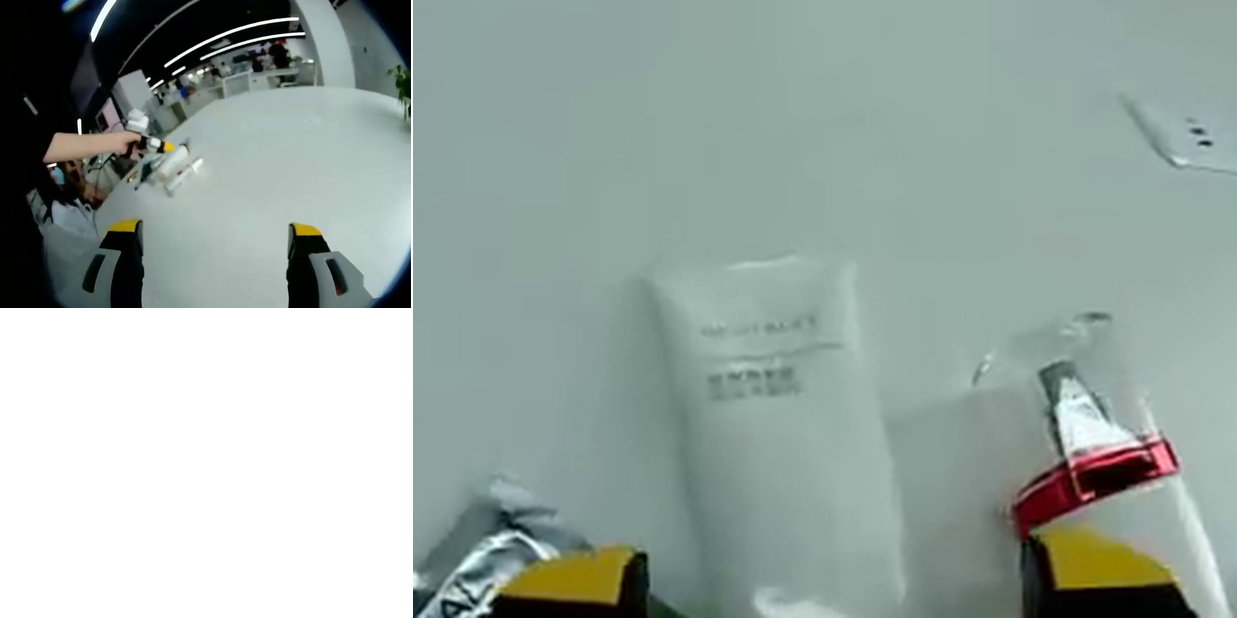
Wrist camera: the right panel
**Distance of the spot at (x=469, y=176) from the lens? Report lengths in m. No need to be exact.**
0.19 m

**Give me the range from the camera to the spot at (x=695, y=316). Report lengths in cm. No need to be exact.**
17 cm

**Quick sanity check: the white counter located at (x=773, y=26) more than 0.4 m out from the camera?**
no

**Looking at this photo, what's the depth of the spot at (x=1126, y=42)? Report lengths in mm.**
328 mm

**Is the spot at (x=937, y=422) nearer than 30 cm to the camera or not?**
yes

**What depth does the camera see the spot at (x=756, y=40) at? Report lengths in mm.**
262 mm

